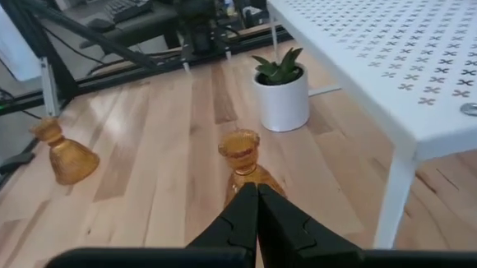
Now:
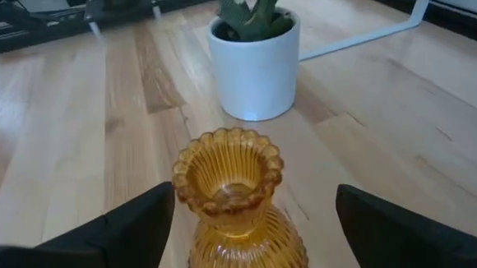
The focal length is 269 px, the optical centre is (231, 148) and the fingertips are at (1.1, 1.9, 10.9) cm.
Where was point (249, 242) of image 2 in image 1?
[249, 177]
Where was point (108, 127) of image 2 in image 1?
[191, 130]
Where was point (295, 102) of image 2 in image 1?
[308, 121]
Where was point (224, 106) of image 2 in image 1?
[262, 122]
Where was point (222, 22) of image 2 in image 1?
[261, 73]
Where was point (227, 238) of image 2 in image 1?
[237, 174]
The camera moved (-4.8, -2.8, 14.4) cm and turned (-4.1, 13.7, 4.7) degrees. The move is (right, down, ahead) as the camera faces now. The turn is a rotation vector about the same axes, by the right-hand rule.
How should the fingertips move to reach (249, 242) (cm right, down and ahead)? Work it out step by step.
Match in image 1: (249, 177)
Lens distortion: small
Without the rotation = (249, 177) rotated by (4.1, -13.7, -4.7) degrees = (186, 159)
Disparity in y = 159 − 242 = -83 px
Pixels from centre = 159 − 148 = 11 px
Depth = (focal length × move down − pixels from centre × move ahead) / disparity = (269 × (-2.8) − 11 × 14.4) / (-83) = (-753.2 − 158.4) / (-83) = -911.6 / (-83) = 11.0 cm
Right of the camera = (x − centre x) × depth / focal length = (249 − 231) × 11.0 / 269 = 0.7 cm
Down from the camera = (y − centre y) × depth / focal length = (242 − 148) × 11.0 / 269 = 3.8 cm
Offset = (right, down, depth) − fingertips = (0.7, 3.8, 11.0) − (1.1, 1.9, 10.9) = (-0.4, 1.9, 0.1) cm
If I closed now, would that point be between the fingertips? no
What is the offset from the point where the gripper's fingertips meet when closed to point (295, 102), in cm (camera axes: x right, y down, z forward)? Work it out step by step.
Match in image 1: (308, 121)
Lens distortion: small
Without the rotation = (308, 121) rotated by (4.1, -13.7, -4.7) degrees = (239, 99)
Disparity in x = 239 − 295 = -56 px
Pixels from centre = 239 − 231 = 8 px
Depth = (focal length × move right − pixels from centre × move ahead) / disparity = (269 × (-4.8) − 8 × 14.4) / (-56) = (-1291.2 − 115.2) / (-56) = -1406.4 / (-56) = 25.1 cm
Right of the camera = (x − centre x) × depth / focal length = (295 − 231) × 25.1 / 269 = 6.0 cm
Down from the camera = (y − centre y) × depth / focal length = (102 − 148) × 25.1 / 269 = -4.3 cm
Offset = (right, down, depth) − fingertips = (6.0, -4.3, 25.1) − (1.1, 1.9, 10.9) = (4.9, -6.2, 14.2) cm
If I closed now, would that point be between the fingertips? no
